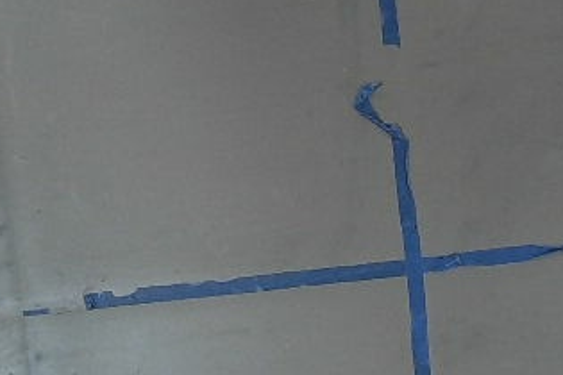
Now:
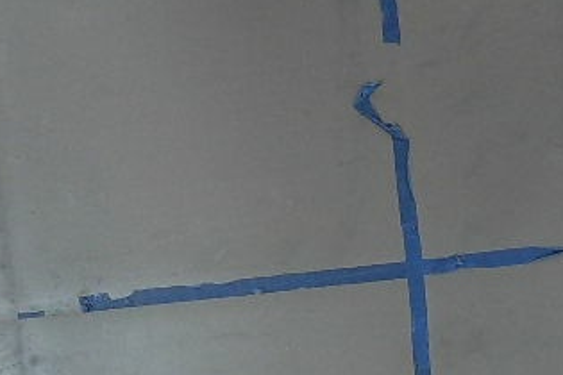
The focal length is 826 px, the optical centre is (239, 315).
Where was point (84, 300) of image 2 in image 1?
[88, 298]
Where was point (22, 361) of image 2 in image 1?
[27, 358]
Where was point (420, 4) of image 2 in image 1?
[419, 7]
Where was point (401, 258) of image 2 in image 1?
[400, 256]
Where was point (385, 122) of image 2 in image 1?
[385, 122]
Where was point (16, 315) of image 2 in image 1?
[22, 312]
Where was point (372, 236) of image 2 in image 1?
[372, 235]
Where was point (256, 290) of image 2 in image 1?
[258, 288]
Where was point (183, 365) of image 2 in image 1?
[185, 362]
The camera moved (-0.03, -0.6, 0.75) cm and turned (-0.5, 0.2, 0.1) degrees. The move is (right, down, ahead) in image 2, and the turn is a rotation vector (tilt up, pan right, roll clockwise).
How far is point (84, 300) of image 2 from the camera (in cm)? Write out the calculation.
In image 1: (88, 298)
Lens distortion: small
Without the rotation = (88, 298) rotated by (0.5, -0.2, -0.1) degrees = (85, 291)
Parallax in y = 291 - 300 = -9 px, too small to triangulate
Depth ~ 52.3 cm
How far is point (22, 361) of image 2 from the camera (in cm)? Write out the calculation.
In image 1: (27, 358)
Lens distortion: small
Without the rotation = (27, 358) rotated by (0.5, -0.2, -0.1) degrees = (24, 351)
Parallax in y = 351 - 361 = -10 px
Pixels from centre = 351 - 315 = 36 px
Depth = (focal length * move down - pixels from centre * move ahead) / parallax = (826 * (-0.6) - 36 * 0.75) / (-10) = (-495.6 - 27) / (-10) = -522.6 / (-10) = 52.3 cm
